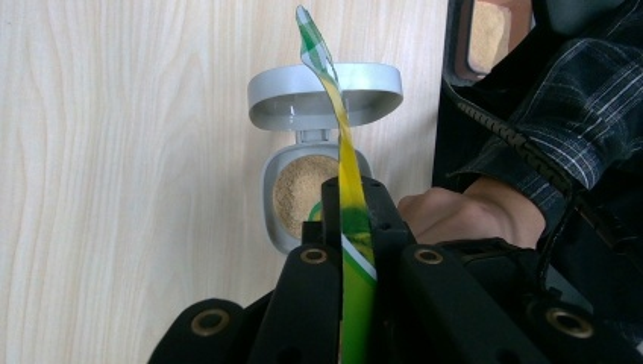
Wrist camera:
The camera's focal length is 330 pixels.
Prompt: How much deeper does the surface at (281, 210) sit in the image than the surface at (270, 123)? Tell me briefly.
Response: 3.1 centimetres.

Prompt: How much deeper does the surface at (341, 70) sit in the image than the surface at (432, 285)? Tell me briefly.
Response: 6.4 centimetres.

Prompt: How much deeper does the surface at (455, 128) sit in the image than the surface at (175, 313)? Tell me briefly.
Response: 9.7 centimetres.

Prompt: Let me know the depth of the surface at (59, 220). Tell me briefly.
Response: Close to 28.4 centimetres.

